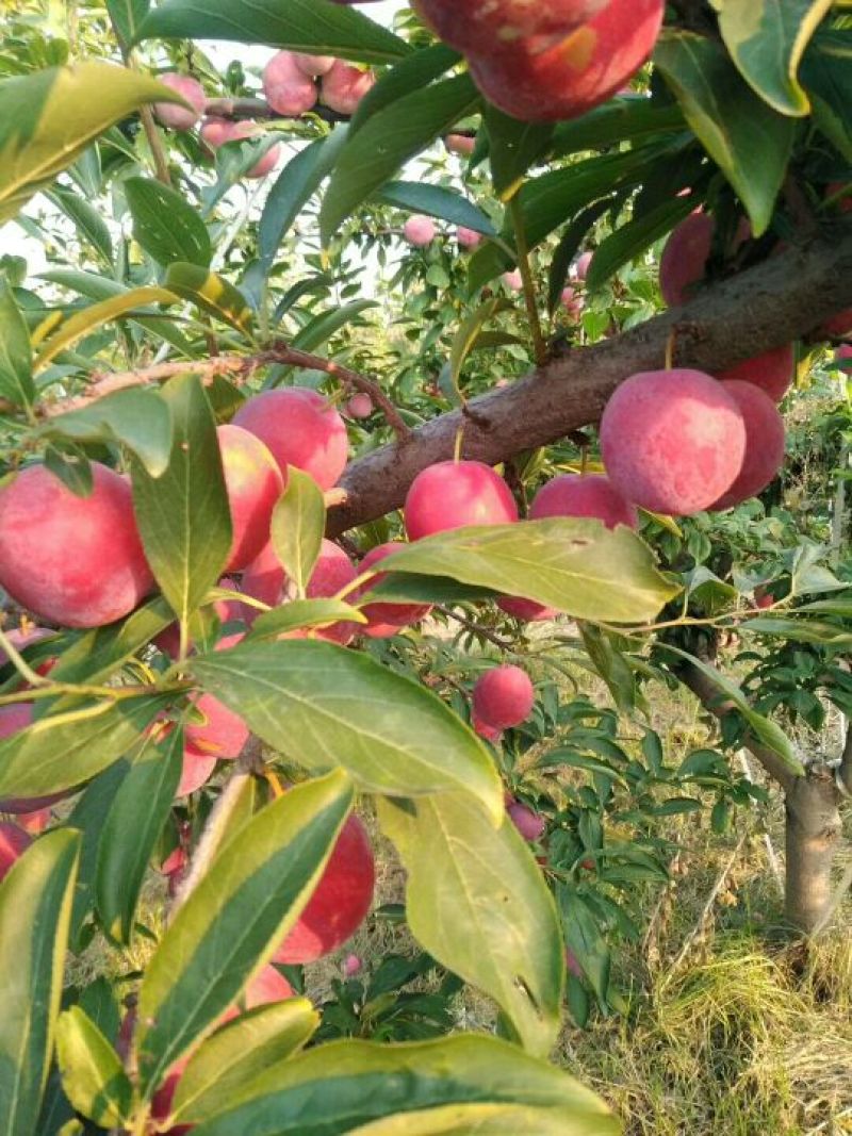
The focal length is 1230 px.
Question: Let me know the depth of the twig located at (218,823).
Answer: 34.4 centimeters

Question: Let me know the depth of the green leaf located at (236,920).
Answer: 30.2 centimeters

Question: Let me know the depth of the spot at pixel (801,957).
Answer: 122.4 centimeters

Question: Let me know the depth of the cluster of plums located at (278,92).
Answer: 104.0 centimeters

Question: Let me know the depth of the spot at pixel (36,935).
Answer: 30.8 centimeters

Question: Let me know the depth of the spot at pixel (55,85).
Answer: 29.9 centimeters

